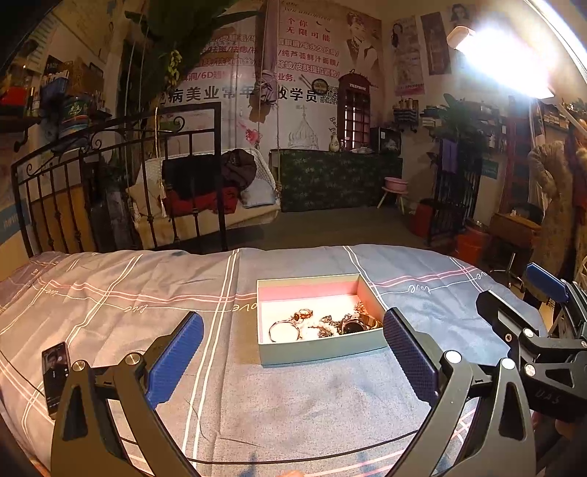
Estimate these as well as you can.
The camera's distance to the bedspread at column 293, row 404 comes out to 23 centimetres.
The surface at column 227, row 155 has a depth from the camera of 186 centimetres.
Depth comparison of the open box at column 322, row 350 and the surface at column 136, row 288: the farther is the surface at column 136, row 288.
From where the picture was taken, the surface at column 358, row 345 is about 30 centimetres away.
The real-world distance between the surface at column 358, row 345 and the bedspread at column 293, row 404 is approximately 13 centimetres.
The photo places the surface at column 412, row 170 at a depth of 290 centimetres.
